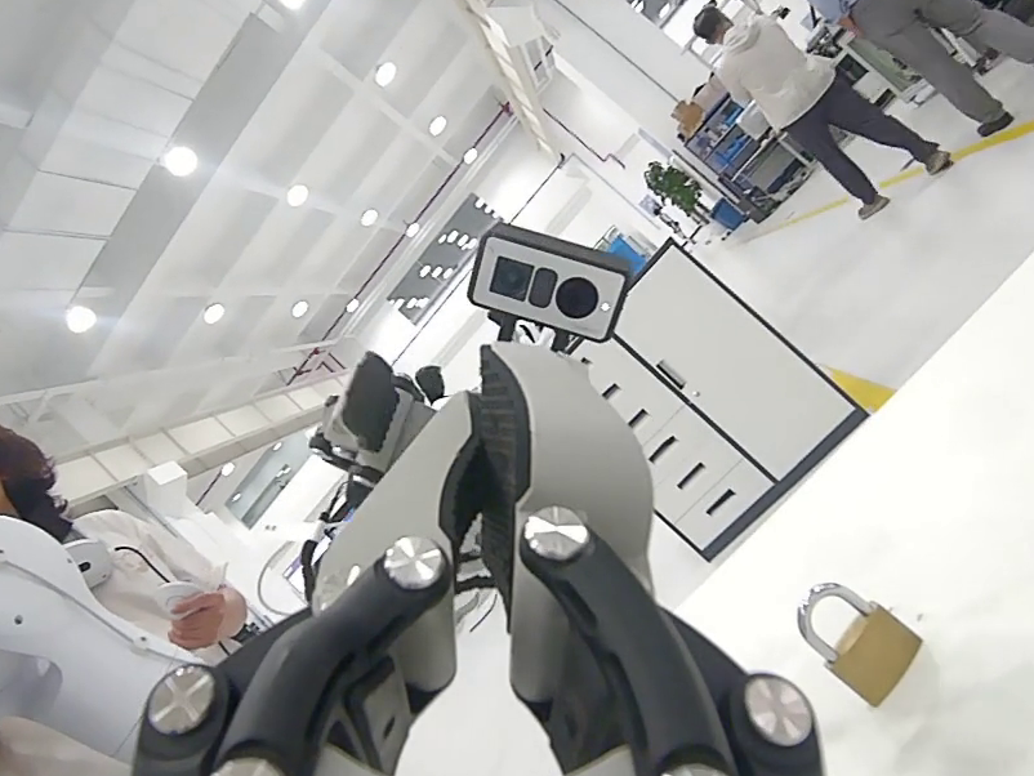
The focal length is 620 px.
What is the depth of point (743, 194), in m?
5.96
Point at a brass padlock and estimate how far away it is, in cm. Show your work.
Pixel: (878, 647)
Endpoints: (829, 668), (878, 606)
Size in the image = √((878 - 829)² + (668 - 606)²) = 79 px
Physical size ≈ 4.3 cm
Depth = focal length × physical size / size in the image = 620 × 4.3 / 79 = 33.7 cm
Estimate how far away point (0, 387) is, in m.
4.36
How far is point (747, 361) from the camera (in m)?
2.19
